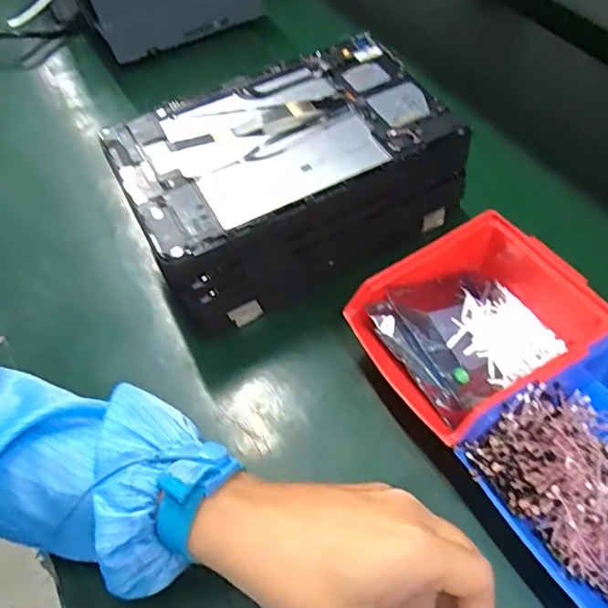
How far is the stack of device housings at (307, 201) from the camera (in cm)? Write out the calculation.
Endpoints: (161, 272), (467, 126)
Physical size ≈ 27.8 cm
Size in the image = √((467 - 161)² + (272 - 126)²) = 339 px
Focal length ≈ 550 px
Distance from the camera = focal length × physical size / size in the image = 550 × 27.8 / 339 = 45.1 cm
